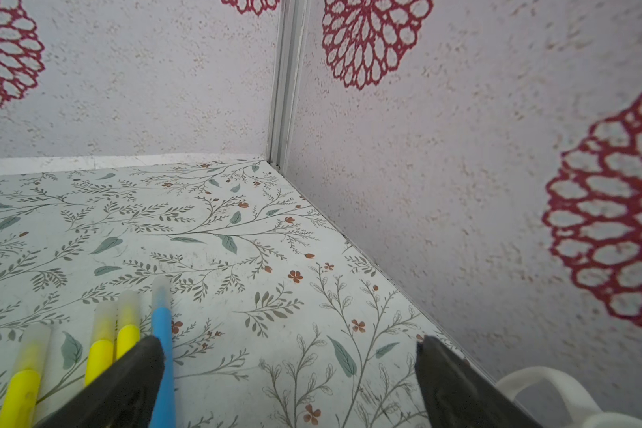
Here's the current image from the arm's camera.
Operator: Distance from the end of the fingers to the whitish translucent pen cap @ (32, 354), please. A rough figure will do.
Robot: 20 cm
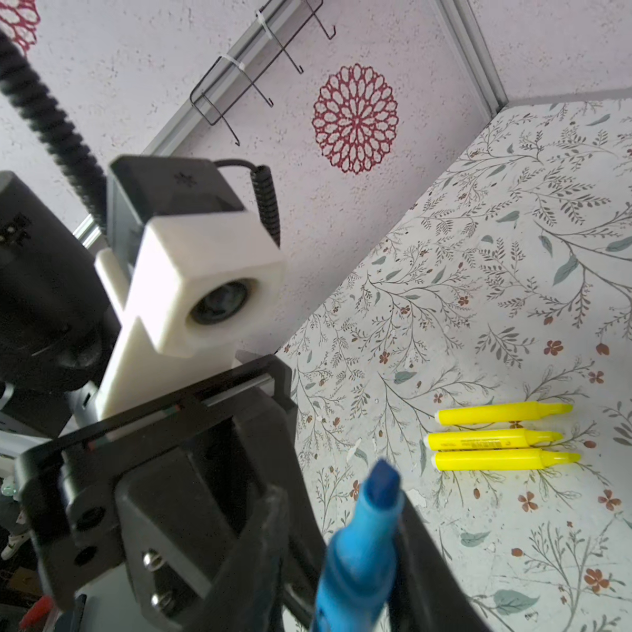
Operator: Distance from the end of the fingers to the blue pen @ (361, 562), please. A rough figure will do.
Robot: 2 cm
